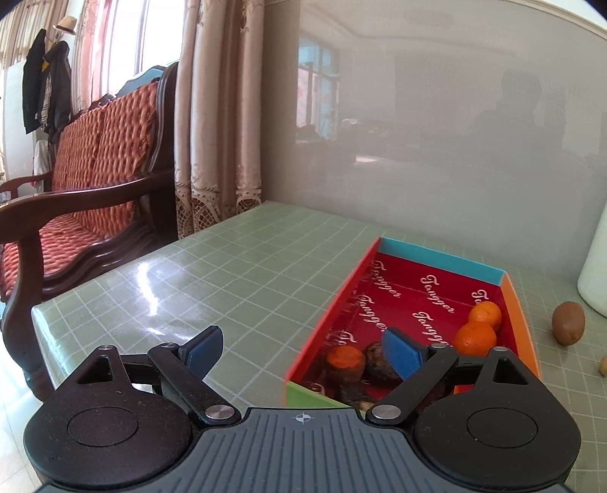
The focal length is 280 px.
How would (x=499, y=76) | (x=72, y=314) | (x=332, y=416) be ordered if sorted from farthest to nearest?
(x=499, y=76) > (x=72, y=314) > (x=332, y=416)

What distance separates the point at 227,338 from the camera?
0.784 feet

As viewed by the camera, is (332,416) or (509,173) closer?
(332,416)

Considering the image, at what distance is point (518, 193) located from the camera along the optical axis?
0.390 meters

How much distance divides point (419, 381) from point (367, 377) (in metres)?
0.131

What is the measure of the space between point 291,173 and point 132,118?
0.526 metres

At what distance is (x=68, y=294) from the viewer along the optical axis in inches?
10.16

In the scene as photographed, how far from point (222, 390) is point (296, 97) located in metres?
0.580

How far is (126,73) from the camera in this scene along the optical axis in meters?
0.976

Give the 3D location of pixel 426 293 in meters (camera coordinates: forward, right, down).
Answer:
(0.316, 0.147, 0.037)

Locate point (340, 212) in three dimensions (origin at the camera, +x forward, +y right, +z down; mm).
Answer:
(596, 80, -106)

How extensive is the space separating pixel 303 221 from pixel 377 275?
0.710 ft

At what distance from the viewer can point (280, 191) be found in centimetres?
65.6

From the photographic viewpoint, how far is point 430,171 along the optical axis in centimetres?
46.9

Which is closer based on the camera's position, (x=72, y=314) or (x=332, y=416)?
(x=332, y=416)

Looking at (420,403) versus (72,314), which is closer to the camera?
(420,403)

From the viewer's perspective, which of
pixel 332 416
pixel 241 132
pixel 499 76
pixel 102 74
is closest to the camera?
pixel 332 416

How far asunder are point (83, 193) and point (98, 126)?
2.130 ft

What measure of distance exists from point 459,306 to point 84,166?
4.309 feet

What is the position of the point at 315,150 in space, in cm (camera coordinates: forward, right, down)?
(57.3, 2.6, -23.7)

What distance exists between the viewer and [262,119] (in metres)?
0.608

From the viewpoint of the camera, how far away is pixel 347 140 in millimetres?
529

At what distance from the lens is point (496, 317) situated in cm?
22.6
